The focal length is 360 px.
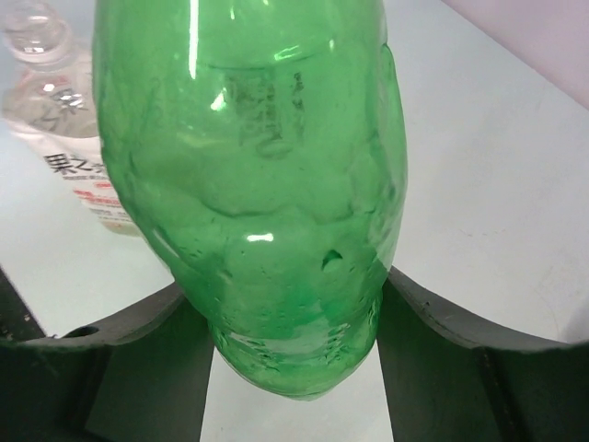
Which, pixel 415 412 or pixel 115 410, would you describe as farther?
pixel 415 412

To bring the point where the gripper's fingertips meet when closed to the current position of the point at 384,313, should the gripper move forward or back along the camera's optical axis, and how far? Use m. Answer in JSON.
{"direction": "back", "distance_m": 0.028}

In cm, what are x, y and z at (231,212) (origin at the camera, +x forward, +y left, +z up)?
(6.3, 1.2, 0.2)

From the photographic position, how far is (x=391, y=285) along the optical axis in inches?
4.40

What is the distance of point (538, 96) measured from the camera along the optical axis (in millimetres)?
517

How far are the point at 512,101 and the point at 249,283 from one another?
0.568m

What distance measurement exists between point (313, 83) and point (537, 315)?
430 mm

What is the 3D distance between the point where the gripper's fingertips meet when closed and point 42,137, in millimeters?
190

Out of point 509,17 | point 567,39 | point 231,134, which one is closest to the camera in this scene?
point 231,134

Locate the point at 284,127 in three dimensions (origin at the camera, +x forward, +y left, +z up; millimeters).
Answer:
(61, 2, 16)

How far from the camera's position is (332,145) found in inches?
2.53

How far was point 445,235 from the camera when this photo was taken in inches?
16.14

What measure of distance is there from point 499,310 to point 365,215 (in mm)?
381

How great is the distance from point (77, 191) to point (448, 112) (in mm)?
447

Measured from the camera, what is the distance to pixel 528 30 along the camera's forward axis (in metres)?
0.520

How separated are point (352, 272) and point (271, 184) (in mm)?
28

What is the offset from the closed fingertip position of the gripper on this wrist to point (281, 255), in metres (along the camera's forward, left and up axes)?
(-0.082, 0.002, 0.011)

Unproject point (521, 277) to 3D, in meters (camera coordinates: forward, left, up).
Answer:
(0.400, -0.250, -0.061)

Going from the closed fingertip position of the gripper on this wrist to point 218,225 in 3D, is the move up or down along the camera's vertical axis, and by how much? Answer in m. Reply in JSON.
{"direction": "up", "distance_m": 0.017}

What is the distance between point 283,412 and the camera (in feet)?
1.054

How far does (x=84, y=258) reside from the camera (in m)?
0.354

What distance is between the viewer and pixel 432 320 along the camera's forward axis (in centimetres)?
8.3

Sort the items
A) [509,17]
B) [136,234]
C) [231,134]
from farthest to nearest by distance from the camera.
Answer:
[509,17]
[136,234]
[231,134]

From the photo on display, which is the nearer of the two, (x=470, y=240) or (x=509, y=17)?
(x=470, y=240)

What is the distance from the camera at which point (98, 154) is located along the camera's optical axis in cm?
22.7

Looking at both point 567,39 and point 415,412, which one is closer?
point 415,412
